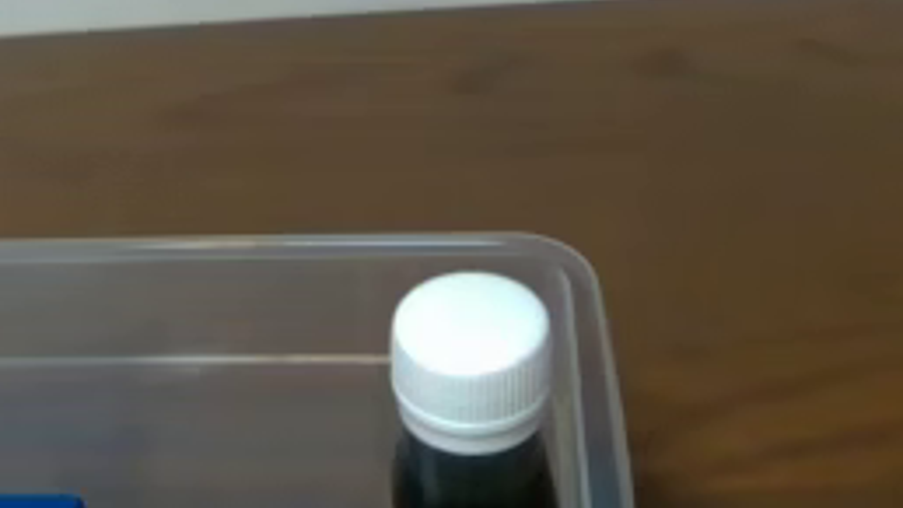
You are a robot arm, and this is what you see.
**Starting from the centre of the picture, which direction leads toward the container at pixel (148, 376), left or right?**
left

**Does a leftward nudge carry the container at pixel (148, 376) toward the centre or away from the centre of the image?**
away from the centre

